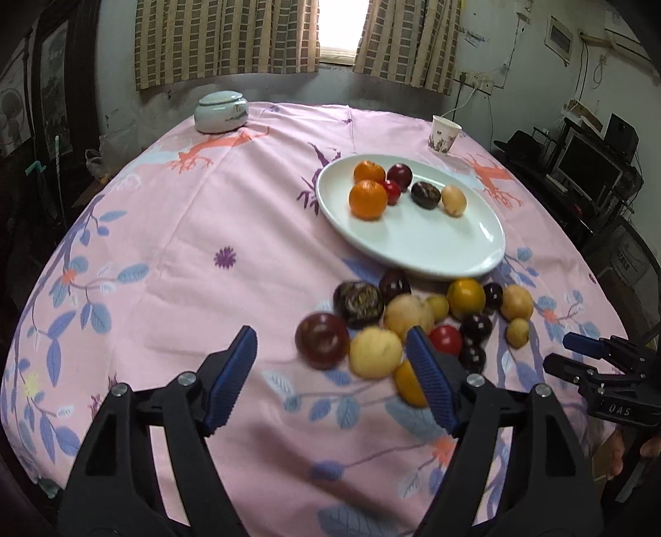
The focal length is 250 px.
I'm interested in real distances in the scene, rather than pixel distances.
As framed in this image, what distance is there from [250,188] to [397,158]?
23.6 cm

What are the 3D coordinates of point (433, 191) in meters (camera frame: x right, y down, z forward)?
(0.143, -0.098, 0.323)

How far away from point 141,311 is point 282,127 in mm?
489

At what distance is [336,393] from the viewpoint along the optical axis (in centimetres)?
16.6

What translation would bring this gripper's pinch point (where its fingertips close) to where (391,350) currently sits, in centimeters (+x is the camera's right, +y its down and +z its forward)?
(4.2, 2.5, 3.1)

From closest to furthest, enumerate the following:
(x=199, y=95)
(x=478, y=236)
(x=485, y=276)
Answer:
1. (x=485, y=276)
2. (x=478, y=236)
3. (x=199, y=95)

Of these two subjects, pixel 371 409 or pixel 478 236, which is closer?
pixel 371 409

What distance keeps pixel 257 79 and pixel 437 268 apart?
3.900ft

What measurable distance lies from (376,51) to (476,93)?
1.973 ft

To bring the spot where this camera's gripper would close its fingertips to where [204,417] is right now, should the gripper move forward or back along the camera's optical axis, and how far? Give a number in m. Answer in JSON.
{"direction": "back", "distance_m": 0.072}

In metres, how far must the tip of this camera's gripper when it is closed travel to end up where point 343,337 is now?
0.044

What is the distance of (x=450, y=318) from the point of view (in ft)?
0.719

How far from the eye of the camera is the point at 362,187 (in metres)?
0.280

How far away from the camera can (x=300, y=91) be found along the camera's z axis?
3.262 feet

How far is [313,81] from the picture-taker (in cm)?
96.3

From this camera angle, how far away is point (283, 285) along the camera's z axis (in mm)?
229

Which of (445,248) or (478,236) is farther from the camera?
(478,236)

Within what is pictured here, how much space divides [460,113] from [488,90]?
9.64 inches

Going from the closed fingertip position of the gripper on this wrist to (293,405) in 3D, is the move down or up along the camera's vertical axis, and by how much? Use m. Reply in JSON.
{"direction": "down", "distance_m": 0.065}

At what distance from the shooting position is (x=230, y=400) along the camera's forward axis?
0.256 ft

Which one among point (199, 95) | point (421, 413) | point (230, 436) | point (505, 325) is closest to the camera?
point (230, 436)

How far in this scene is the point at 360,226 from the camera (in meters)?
0.286

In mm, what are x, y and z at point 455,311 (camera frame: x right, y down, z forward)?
(113, 45, 208)

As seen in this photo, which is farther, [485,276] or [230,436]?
[485,276]

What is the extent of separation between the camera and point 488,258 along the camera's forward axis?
0.840 feet

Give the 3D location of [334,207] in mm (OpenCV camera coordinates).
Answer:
(5, -65, 296)
